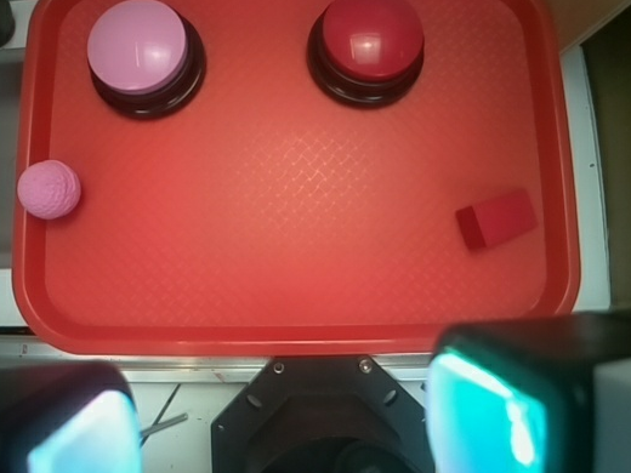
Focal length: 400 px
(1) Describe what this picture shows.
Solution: A top-down view of a red tray holding a pink button, a red button, a pink ball and a red block, with dark gripper parts along the bottom edge.
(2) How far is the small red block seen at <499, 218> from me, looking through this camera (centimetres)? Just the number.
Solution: 31.2
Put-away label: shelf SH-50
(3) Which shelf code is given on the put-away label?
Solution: SH-50
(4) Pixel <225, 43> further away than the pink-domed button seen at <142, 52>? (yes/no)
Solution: yes
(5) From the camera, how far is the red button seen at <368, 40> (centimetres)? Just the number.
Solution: 29.3
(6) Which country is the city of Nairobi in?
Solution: Kenya
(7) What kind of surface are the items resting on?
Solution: They are on a red tray with a textured base and a raised rim.
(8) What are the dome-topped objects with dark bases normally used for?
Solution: Pressing, as push buttons
